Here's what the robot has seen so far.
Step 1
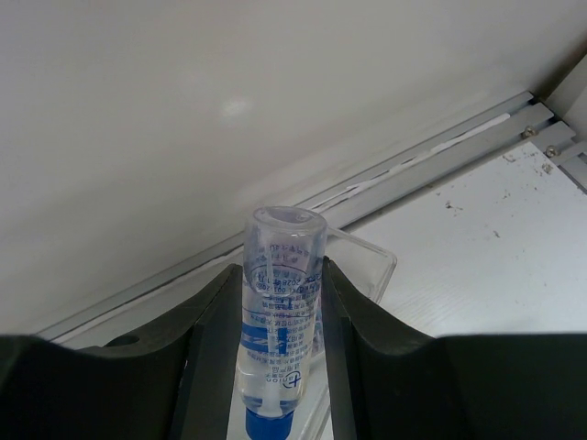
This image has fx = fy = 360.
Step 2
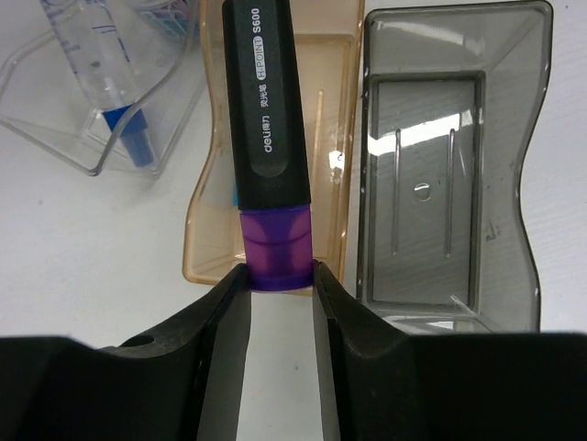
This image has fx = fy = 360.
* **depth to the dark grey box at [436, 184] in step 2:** 22.3 cm.
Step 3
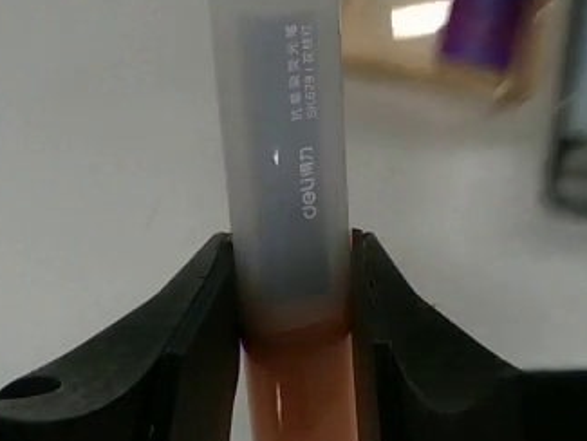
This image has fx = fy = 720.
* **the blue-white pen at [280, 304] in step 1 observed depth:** 14.0 cm.
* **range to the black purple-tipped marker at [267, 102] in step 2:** 13.6 cm.
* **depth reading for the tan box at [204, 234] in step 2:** 19.7 cm.
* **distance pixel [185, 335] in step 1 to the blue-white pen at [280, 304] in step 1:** 6.7 cm.
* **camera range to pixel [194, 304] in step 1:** 9.8 cm.
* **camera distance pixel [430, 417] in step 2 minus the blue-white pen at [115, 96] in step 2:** -18.4 cm.
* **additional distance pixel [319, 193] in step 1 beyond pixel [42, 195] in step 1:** 16.3 cm.
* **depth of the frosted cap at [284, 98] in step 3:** 11.9 cm.
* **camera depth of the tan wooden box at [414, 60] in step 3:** 25.3 cm.
